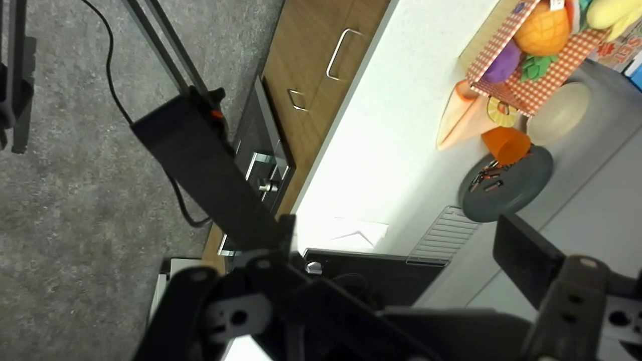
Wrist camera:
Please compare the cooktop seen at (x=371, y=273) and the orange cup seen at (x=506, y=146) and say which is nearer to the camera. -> the orange cup
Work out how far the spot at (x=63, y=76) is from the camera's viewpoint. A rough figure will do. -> 130 cm
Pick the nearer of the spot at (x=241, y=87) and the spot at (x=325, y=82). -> the spot at (x=325, y=82)
